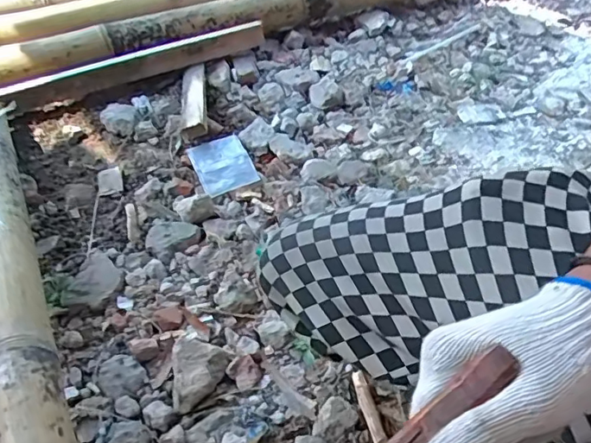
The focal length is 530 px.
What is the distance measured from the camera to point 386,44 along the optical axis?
4.277ft

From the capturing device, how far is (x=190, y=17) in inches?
46.63

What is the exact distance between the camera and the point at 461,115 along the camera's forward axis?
109.1 centimetres

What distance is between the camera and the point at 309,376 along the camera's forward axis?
0.71m

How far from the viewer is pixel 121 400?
0.69 metres

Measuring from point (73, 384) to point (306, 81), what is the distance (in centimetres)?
78.7

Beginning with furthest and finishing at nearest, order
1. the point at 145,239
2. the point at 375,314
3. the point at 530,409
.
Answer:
the point at 145,239, the point at 375,314, the point at 530,409

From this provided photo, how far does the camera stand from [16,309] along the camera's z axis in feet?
2.09

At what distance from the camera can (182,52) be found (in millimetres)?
1141

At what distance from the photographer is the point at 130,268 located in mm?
824

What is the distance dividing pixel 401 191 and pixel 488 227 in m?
0.49

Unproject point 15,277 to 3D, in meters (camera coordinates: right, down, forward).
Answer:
(-0.357, 0.072, 0.666)

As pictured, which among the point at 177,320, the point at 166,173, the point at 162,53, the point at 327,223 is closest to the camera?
the point at 327,223

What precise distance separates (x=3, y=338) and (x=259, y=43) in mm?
887

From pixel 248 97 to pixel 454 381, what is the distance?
0.94m

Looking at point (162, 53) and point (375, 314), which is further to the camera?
point (162, 53)

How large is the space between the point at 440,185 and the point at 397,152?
0.12 m

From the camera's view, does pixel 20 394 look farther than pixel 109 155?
No

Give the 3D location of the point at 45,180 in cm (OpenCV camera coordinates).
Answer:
(-45.2, -7.5, 94.6)

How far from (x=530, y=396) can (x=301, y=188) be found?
711mm

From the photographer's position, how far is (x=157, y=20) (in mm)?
1136

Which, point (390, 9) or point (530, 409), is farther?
point (390, 9)

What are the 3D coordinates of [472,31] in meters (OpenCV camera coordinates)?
(0.440, -0.473, 1.333)
